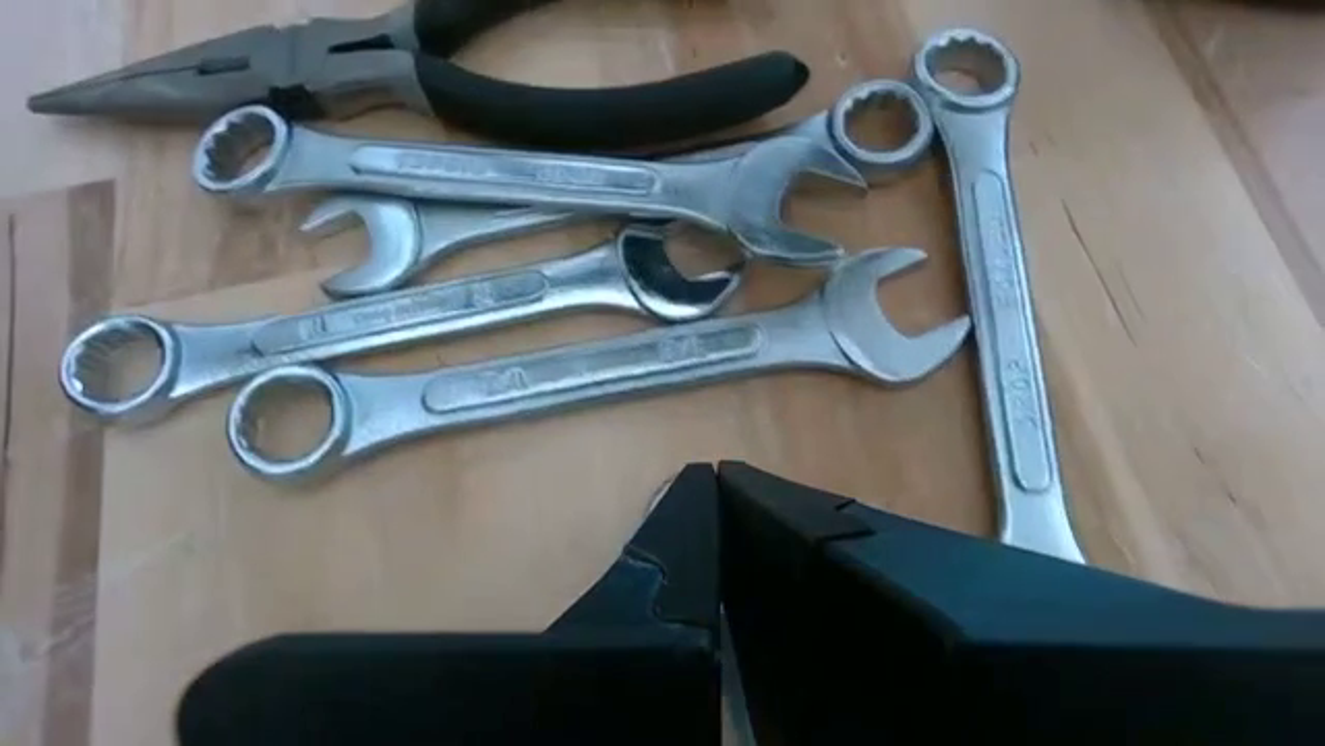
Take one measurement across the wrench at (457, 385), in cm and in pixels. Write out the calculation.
Actual size ≈ 11.7 cm
Opposite edges: (228, 423), (884, 317)
Size in the image = √((884 − 228)² + (423 − 317)²) = 665 px
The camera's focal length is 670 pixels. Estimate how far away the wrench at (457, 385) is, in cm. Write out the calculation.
Depth = focal length × actual size ÷ size in the image = 670 × 11.7 ÷ 665 = 11.8 cm
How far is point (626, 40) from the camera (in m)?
0.144
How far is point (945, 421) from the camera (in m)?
0.116
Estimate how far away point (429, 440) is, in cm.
11.8
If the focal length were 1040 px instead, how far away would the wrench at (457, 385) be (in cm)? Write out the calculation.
Depth = focal length × actual size ÷ size in the image = 1040 × 11.7 ÷ 665 = 18.3 cm
